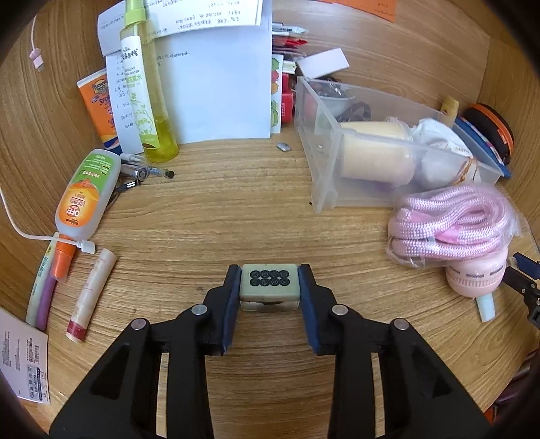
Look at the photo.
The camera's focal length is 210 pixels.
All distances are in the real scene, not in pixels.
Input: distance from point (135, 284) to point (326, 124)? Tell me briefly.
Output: Close to 0.18 meters.
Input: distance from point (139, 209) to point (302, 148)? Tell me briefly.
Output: Close to 0.19 meters.
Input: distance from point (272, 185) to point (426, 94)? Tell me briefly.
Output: Close to 0.43 meters.
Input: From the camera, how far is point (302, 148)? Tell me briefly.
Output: That's 0.24 meters.
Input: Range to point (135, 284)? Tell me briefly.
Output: 0.13 meters from the camera.
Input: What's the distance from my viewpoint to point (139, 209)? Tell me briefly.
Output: Somewhere near 0.17 meters.
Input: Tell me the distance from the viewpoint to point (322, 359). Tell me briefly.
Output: Depth: 0.10 meters.
